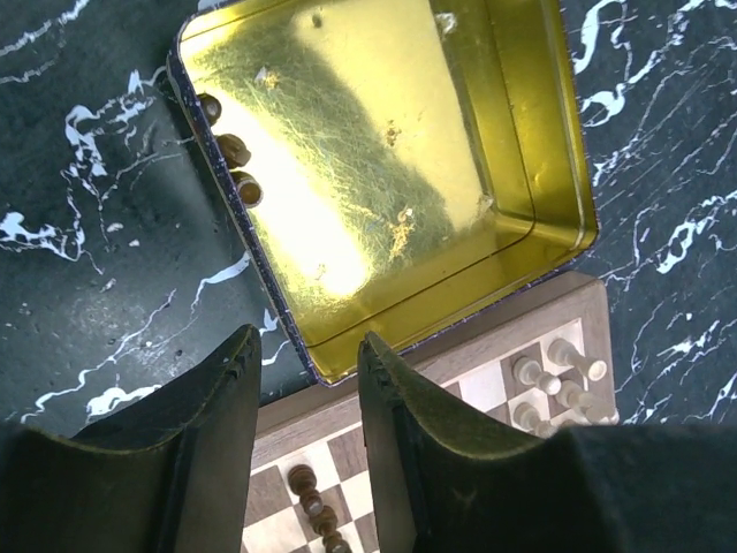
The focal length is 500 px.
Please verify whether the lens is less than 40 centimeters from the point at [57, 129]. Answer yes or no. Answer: yes
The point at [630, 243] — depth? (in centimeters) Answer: Looks like 36.5 centimeters.
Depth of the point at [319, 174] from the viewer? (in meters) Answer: It's 0.258 meters away.
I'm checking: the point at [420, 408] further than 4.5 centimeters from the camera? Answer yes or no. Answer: yes
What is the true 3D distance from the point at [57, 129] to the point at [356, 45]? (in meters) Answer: 0.147 meters or so.
